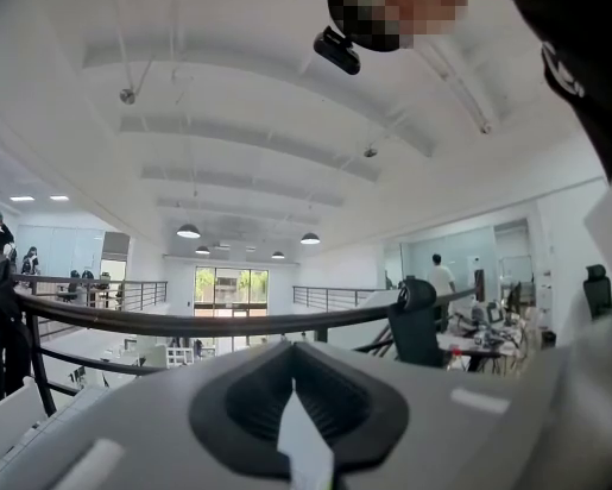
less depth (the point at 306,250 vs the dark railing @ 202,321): dark railing @ 202,321
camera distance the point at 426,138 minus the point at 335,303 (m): -2.48
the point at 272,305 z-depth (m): 5.79
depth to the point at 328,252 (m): 5.91
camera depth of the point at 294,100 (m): 2.25
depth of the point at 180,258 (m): 5.08
